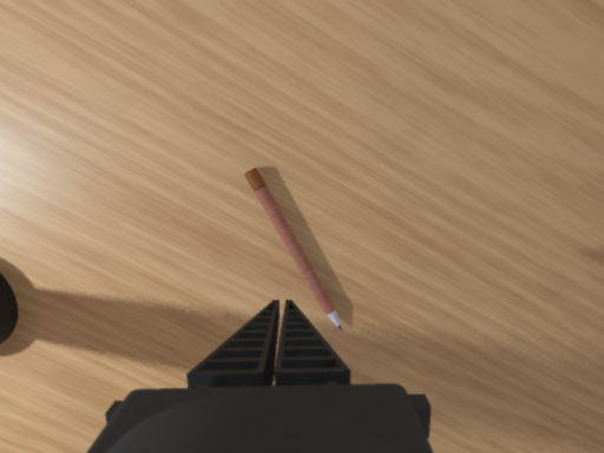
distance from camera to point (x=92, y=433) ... 12.0 inches.
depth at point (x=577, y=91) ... 8.8 inches.
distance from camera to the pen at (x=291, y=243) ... 9.7 inches.
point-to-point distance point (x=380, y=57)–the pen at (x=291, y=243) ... 5.3 inches.
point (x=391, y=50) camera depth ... 8.7 inches.
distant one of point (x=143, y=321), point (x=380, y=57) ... Point (x=143, y=321).
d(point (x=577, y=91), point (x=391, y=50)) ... 4.9 inches.
